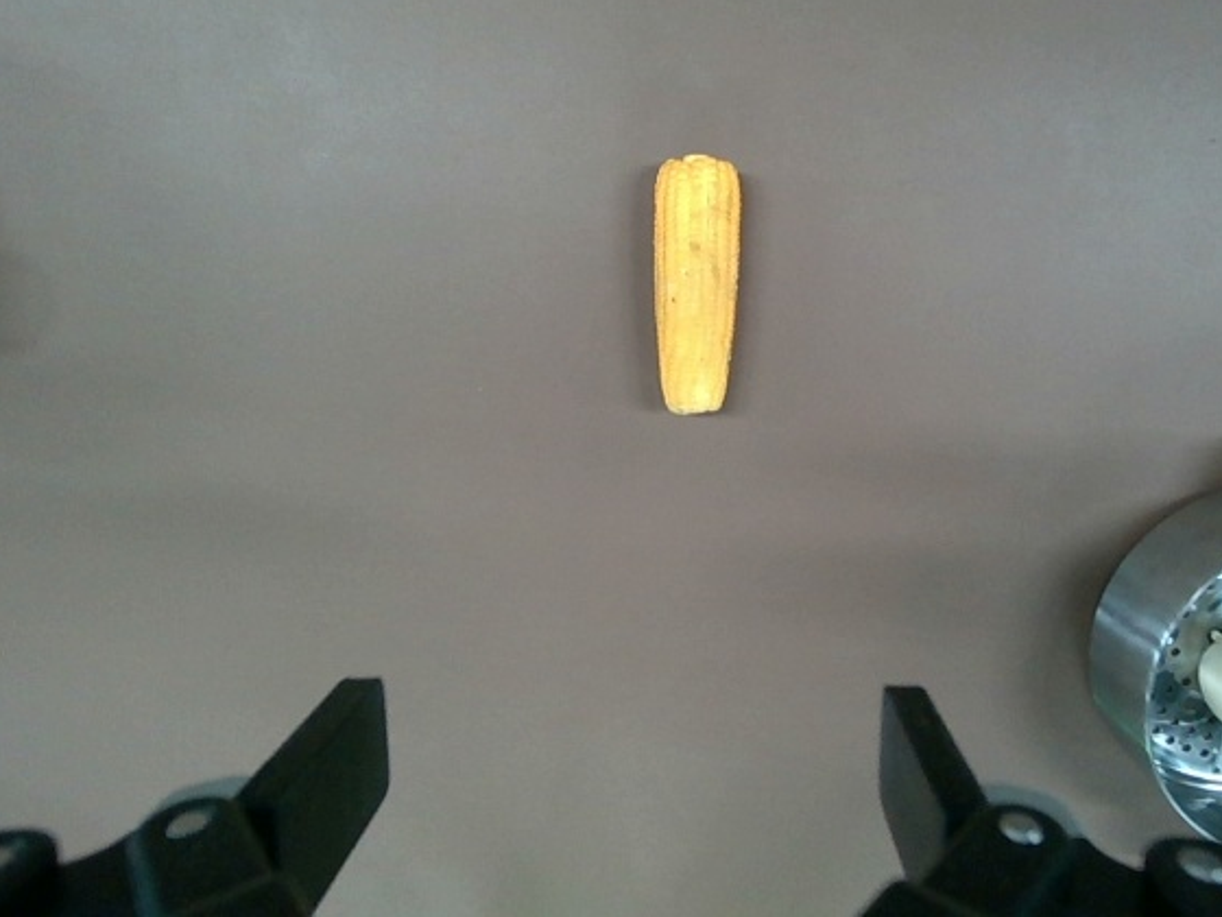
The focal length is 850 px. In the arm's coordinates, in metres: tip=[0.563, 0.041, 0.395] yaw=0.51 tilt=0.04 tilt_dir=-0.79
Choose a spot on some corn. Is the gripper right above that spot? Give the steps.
Corn: at (699, 186)
Where the gripper would land: (667, 402)
Offset right in the image ≈ 0.022 m
Offset up in the image ≈ 0.129 m
Image right, in the arm's axes = (cos(yaw), sin(yaw)) = (cos(0.51), sin(0.51)) = (0.873, 0.488)
Image up, in the arm's axes = (-sin(yaw), cos(yaw)) = (-0.488, 0.873)
Move = offset right × image right + offset up × image up = 0.022 × (0.873, 0.488) + 0.129 × (-0.488, 0.873) = (-0.044, 0.123) m
Goal = tip + move = (0.563, 0.041) + (-0.044, 0.123) = (0.519, 0.164) m
Distance to move = √((-0.044)² + 0.123²) = 0.131 m
Lined up (within 0.02 m)? 0.131 ≥ 0.02, so no
